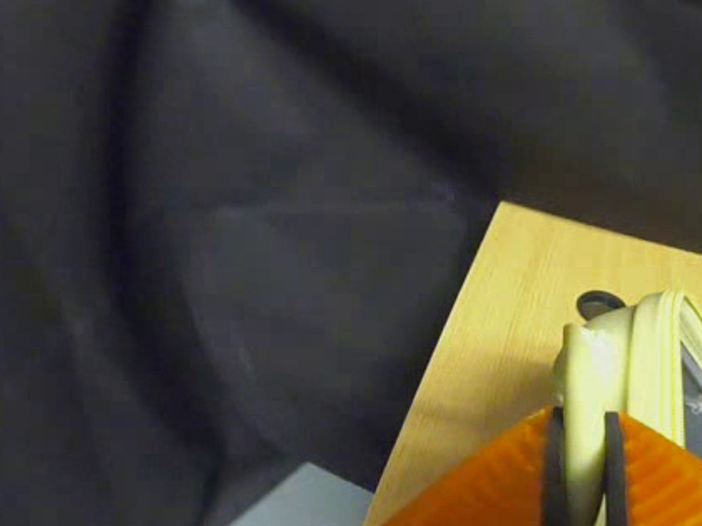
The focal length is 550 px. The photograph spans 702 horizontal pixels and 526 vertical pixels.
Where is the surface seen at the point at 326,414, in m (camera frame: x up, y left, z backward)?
(-0.277, 0.058, -0.855)

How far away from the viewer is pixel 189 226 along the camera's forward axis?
0.69m

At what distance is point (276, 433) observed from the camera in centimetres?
92.7

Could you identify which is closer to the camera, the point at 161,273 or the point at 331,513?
the point at 161,273

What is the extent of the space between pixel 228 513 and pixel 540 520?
1.12 meters

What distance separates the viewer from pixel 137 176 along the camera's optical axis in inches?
25.29

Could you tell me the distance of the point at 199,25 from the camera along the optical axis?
0.54 meters

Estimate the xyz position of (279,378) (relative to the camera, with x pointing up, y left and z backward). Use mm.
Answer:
(-200, 122, -823)

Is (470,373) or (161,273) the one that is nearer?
(470,373)

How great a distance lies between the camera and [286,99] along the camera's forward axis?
0.59 metres

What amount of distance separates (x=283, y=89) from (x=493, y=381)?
410mm

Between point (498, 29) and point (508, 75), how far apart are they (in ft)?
0.18

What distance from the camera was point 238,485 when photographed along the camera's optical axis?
101.9 cm

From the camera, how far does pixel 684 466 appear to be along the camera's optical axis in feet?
0.32

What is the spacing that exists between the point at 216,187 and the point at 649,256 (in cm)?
53.2

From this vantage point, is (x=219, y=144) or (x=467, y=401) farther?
(x=219, y=144)

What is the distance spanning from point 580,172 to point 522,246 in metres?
0.11

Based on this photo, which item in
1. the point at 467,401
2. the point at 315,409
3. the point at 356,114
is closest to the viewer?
the point at 467,401

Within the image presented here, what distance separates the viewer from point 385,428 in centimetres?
85.1

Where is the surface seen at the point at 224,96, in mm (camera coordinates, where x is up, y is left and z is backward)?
(203, 160, -589)

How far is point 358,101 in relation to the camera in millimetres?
572

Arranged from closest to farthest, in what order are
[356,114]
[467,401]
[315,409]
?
1. [467,401]
2. [356,114]
3. [315,409]

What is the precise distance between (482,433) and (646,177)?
342mm
